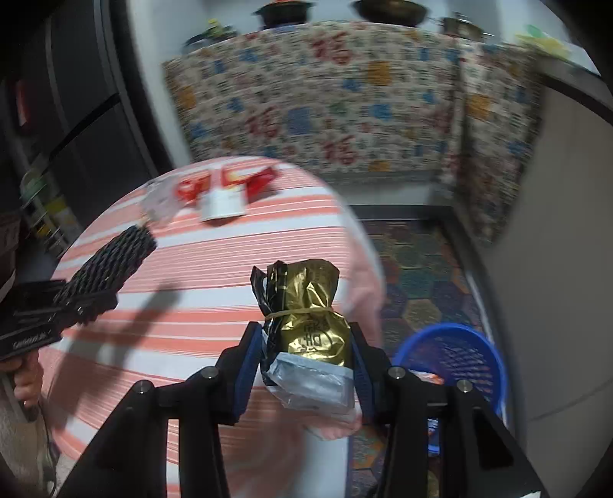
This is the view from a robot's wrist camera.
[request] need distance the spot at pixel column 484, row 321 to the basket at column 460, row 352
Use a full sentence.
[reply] The distance from the spot at pixel column 484, row 321 to the basket at column 460, row 352 is 32.7 centimeters.
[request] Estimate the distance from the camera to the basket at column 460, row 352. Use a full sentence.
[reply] Along the camera's viewing axis, the basket at column 460, row 352 is 42.4 centimeters out.
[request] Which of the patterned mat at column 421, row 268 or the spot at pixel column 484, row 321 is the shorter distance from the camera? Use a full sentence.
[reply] Of the patterned mat at column 421, row 268 and the spot at pixel column 484, row 321, the lower depth value goes to the spot at pixel column 484, row 321.
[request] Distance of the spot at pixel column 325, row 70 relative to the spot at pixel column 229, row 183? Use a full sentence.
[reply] The spot at pixel column 229, row 183 and the spot at pixel column 325, row 70 are 52.7 centimeters apart.
